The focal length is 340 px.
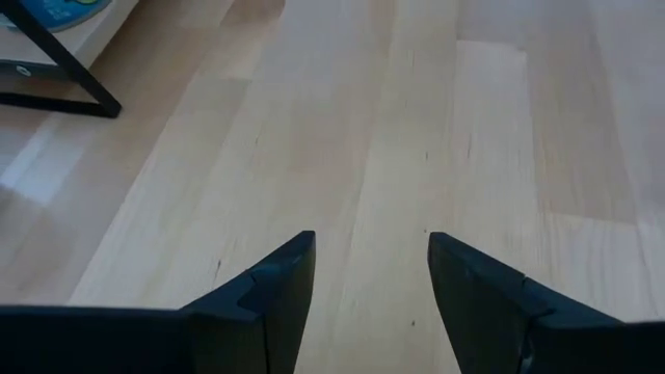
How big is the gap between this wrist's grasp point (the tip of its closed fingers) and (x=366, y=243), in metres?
0.07

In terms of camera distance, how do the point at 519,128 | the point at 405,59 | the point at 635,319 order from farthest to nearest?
the point at 405,59 → the point at 519,128 → the point at 635,319

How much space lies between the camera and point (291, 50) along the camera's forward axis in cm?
25.3

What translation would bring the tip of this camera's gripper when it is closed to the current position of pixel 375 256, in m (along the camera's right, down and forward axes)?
(0.011, 0.014, 0.063)

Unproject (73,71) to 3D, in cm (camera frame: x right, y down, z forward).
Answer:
(-15.7, -7.1, 19.9)

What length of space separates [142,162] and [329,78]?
0.14m

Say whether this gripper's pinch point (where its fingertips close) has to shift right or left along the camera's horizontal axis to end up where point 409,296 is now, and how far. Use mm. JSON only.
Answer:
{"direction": "right", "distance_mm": 26}

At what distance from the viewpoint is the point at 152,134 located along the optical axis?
0.22 meters

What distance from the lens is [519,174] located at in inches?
7.41

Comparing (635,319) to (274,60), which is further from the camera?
(274,60)

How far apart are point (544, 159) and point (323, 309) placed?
5.89 inches

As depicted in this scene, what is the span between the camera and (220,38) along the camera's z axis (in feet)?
0.87

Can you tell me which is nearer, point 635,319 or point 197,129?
point 635,319

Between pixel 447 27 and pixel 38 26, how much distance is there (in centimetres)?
25.5

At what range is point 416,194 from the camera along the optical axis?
18.8 cm

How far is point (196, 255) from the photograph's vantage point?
0.594 feet

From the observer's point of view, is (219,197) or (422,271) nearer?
(422,271)

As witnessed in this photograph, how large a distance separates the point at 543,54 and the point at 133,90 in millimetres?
294

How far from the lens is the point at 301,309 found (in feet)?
0.31

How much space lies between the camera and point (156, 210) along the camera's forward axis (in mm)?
196

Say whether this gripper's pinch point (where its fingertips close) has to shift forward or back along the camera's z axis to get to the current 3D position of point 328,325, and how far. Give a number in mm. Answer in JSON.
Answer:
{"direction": "forward", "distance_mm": 49}

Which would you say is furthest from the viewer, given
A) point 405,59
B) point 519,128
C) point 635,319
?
point 405,59

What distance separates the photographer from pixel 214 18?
28.0 cm

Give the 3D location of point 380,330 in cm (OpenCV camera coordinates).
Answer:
(2.1, 6.5, 15.6)

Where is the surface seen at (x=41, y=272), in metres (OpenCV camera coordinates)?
(-0.162, 0.045, 0.183)

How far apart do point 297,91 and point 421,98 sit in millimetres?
83

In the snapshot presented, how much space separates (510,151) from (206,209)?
0.18 metres
